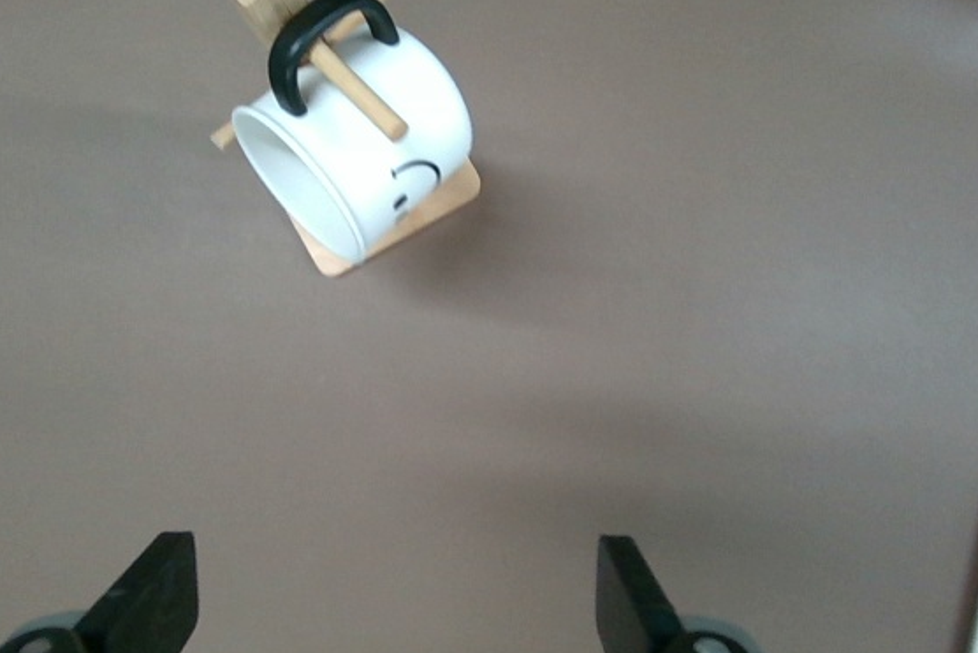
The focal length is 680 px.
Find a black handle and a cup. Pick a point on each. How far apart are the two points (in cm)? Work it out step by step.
Black handle: pixel (306, 25), depth ≈ 27.7 cm
Cup: pixel (347, 182), depth ≈ 30.4 cm
Gap in the image plane ≈ 6.0 cm
Depth gap = 30.4 − 27.7 = 2.7 cm
Straight-line distance = √(gap in the image plane² + depth gap²) = √(6.0² + 2.7²) = 6.6 cm
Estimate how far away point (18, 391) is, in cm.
60.7
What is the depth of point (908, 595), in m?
0.591
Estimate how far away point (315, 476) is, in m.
0.602
